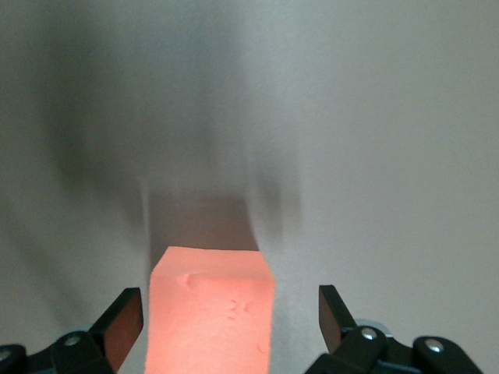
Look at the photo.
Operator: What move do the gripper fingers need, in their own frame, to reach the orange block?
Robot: left by 0.8 centimeters, then up by 0.9 centimeters, then back by 1.5 centimeters
